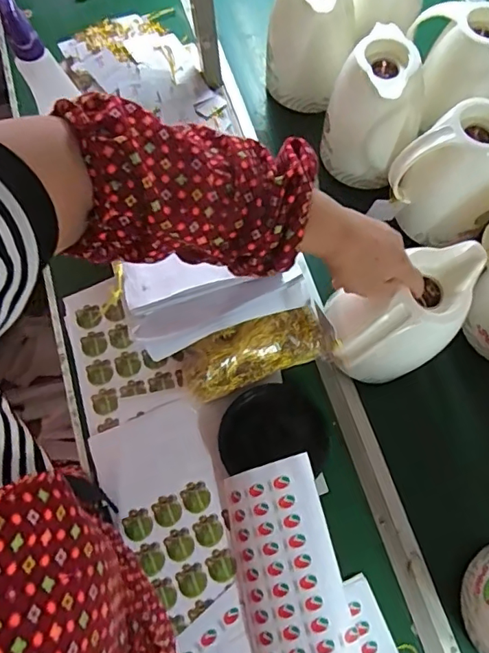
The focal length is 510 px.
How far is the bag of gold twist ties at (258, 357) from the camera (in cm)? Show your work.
Edges: (183, 381), (330, 322)
True size ≈ 20.1 cm
Apparent size = √((330 - 183)² + (381 - 322)²) = 158 px
Distance from the camera = focal length × true size / apparent size = 510 × 20.1 / 158 = 64.9 cm
